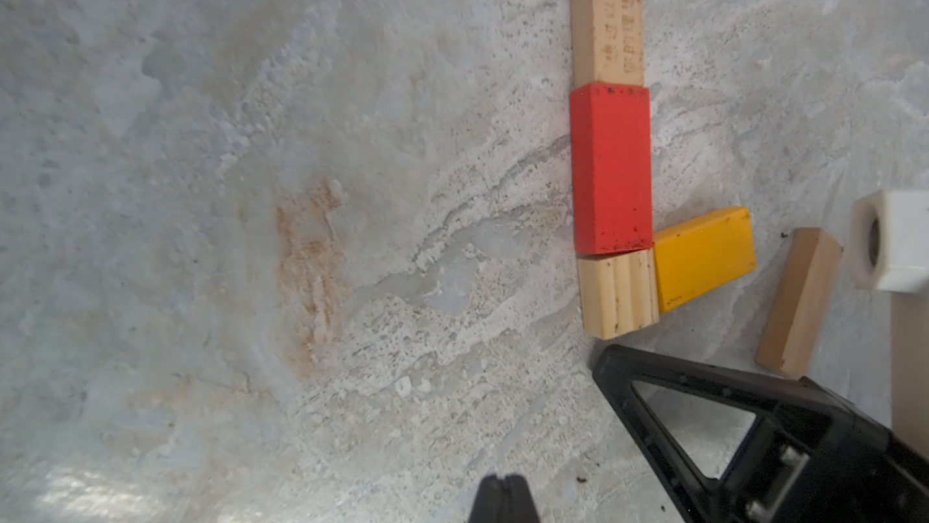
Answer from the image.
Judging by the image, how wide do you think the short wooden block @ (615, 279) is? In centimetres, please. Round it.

Around 3 centimeters across.

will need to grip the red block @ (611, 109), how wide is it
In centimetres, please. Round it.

3 centimeters

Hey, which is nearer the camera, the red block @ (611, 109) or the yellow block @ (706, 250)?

The red block is the nearer one.

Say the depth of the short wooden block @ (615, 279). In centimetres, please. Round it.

17 centimeters or so.

